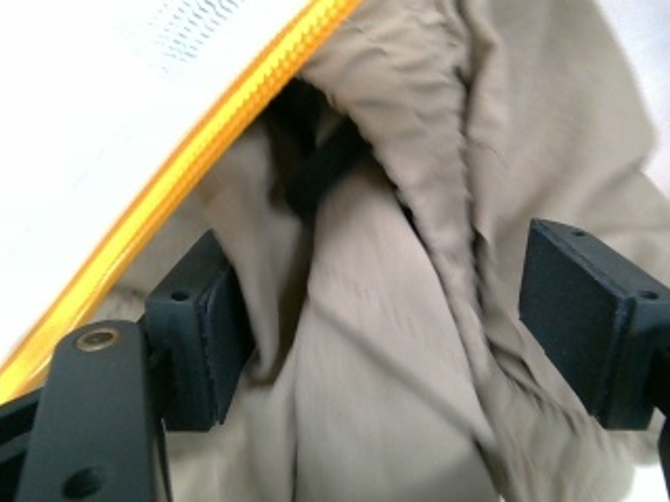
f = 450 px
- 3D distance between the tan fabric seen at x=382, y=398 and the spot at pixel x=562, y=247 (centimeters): 4.7
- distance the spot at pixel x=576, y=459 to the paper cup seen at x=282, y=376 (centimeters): Not in this picture
